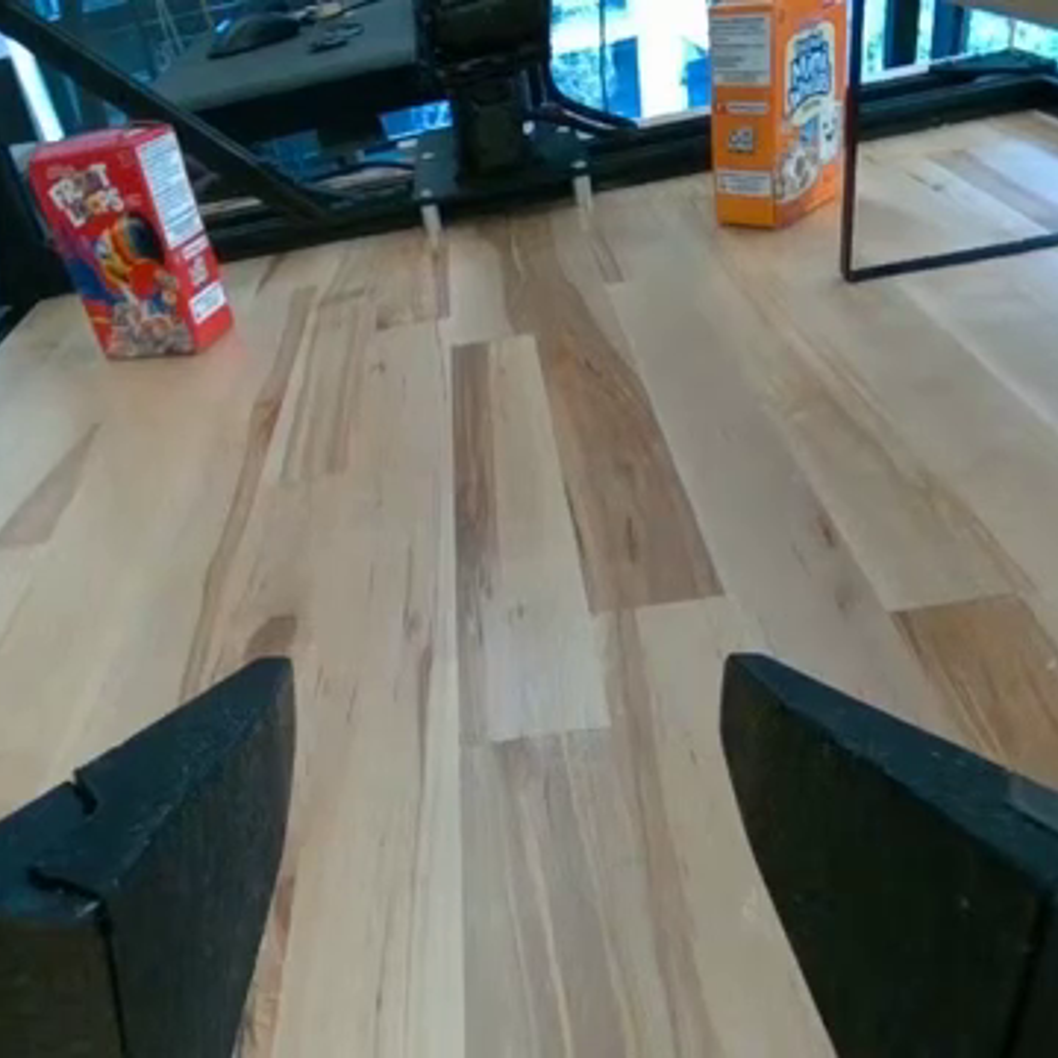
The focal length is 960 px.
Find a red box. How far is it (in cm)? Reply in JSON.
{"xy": [107, 174], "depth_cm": 52.0}
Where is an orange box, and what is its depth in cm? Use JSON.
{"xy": [800, 57], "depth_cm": 51.6}
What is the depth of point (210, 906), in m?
0.08
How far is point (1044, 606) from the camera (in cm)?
27.8
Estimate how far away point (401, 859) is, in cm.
25.1
